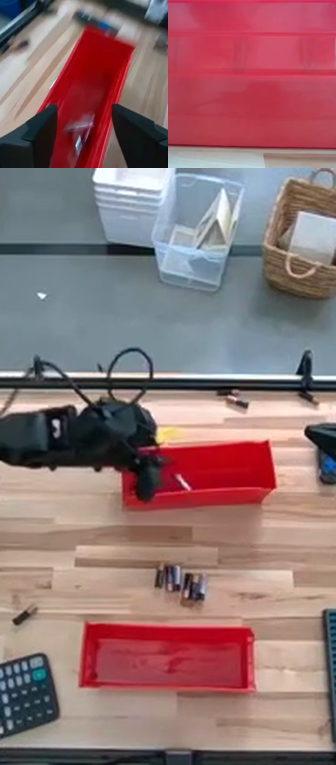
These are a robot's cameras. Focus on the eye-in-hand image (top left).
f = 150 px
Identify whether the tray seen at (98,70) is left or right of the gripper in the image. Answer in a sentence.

Aligning the TCP with the tray seen at (98,70) requires a shift to the right.

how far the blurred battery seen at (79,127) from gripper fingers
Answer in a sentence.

Distance from the claw tips to the blurred battery seen at (79,127) is estimated at 18.7 cm.

